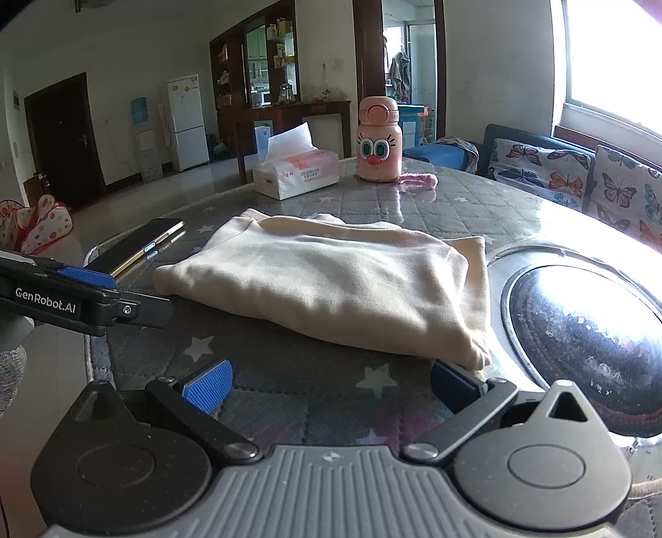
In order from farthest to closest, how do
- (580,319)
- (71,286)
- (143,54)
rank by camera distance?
(143,54)
(580,319)
(71,286)

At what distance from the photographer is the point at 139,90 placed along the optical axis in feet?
10.526

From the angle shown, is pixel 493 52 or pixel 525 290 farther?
pixel 493 52

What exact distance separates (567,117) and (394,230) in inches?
96.82

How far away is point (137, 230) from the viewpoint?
391 mm

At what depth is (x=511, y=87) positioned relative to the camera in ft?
4.567

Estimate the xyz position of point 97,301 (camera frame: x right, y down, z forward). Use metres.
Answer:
(-0.111, 0.007, 0.115)

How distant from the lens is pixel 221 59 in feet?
11.539

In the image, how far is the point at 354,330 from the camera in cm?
19.6

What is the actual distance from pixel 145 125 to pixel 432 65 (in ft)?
13.711

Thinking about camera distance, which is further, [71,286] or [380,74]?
[380,74]

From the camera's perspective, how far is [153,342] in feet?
0.713

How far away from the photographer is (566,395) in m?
0.069

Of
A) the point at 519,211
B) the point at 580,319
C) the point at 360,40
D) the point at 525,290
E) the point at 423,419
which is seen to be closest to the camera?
the point at 423,419

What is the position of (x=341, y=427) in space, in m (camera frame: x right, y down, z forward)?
(0.006, 0.078, 0.159)

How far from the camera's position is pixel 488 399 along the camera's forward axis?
3.02 inches

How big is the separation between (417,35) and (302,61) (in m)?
1.860

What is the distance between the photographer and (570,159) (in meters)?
1.181

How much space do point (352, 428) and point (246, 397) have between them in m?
0.068

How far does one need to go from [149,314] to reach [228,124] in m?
4.653

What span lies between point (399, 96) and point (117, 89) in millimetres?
4089

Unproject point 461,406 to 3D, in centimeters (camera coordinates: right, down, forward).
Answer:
(4.8, 4.3, 10.0)
